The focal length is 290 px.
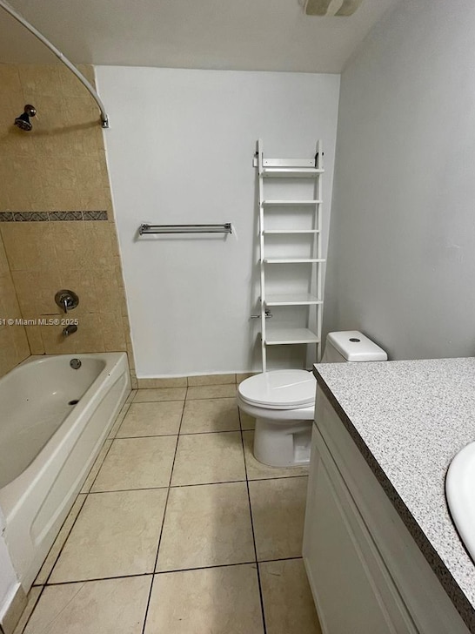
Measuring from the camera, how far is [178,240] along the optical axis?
2074mm

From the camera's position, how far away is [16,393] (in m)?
2.01

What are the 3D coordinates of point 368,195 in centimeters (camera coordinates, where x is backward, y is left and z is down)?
(-157, -71, -65)

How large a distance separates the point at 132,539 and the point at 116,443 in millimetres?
652

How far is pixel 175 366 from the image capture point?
2.37 meters

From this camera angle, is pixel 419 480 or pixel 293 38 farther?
pixel 293 38

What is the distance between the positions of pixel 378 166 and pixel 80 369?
2343 millimetres

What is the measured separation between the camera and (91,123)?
1.85 meters

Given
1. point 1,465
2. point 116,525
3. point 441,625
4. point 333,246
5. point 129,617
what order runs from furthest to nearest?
point 333,246, point 1,465, point 116,525, point 129,617, point 441,625

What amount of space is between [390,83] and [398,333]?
1.15m

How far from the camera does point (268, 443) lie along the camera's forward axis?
1565mm

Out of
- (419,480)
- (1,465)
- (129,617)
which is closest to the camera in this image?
(419,480)

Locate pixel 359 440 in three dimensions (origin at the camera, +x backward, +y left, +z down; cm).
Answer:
(-59, -25, 26)

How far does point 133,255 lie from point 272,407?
1429 millimetres

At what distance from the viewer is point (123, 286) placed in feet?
7.06

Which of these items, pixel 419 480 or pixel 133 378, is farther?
pixel 133 378

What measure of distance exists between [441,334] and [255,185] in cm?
148

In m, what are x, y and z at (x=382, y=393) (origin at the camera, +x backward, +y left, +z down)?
(-0.73, -0.37, 0.20)

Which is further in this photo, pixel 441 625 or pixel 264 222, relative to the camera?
pixel 264 222

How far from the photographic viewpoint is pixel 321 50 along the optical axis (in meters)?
1.58

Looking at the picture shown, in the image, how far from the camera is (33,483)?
113 centimetres

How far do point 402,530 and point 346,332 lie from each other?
1.25 metres

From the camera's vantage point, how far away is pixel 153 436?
1.84 metres
